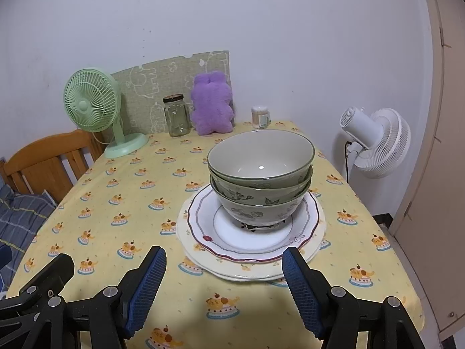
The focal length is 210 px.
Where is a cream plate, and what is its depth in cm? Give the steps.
Position in the image: (231, 240)
Edges: (187, 221), (314, 230)
Size in pixels = √((314 - 187)² + (230 - 221)²) = 127 px
Physical size ≈ 16.1 cm
Depth = focal length · physical size / size in pixels = 210 · 16.1 / 127 = 26.6 cm
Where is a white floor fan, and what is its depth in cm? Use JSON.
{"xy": [382, 135], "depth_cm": 54.1}
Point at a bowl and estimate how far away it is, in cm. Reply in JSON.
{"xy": [268, 158], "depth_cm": 27.7}
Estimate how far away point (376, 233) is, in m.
0.27
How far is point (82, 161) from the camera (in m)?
0.79
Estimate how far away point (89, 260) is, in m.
0.28
